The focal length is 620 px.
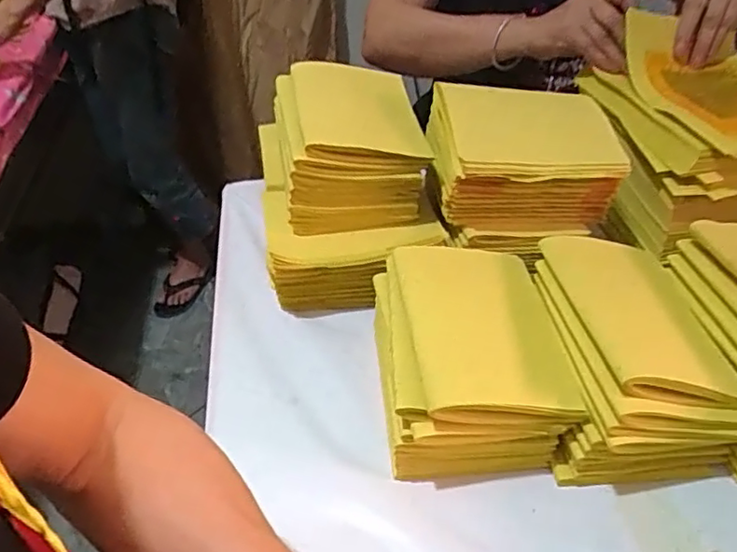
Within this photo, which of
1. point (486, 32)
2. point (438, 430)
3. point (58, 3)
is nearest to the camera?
point (438, 430)

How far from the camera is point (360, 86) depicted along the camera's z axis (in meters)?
0.65

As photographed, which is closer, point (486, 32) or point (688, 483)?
point (688, 483)

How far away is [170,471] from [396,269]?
0.25 metres

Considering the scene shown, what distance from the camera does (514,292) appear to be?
520 millimetres

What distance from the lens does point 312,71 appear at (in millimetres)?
654

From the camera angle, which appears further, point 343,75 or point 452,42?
point 452,42

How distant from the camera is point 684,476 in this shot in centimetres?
45.9

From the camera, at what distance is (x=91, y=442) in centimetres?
30.3

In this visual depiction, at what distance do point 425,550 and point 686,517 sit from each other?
0.19 m

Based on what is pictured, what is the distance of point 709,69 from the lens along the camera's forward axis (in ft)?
2.21

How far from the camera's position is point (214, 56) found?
174.7 cm

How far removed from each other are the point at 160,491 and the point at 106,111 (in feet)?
5.01

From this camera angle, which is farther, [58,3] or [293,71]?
[58,3]

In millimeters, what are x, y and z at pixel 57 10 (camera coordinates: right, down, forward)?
(-686, -585, 1363)

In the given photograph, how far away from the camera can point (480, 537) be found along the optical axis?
429mm

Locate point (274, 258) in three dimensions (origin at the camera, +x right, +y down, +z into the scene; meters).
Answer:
(-0.083, -0.015, 0.548)

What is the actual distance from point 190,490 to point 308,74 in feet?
1.55

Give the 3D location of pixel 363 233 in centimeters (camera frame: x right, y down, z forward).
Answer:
(-0.5, -4.1, 59.5)

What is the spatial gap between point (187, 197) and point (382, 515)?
4.845ft

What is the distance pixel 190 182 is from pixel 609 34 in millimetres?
1293

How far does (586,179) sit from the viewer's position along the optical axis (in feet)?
1.80

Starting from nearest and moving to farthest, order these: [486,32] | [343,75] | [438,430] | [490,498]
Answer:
[438,430] → [490,498] → [343,75] → [486,32]
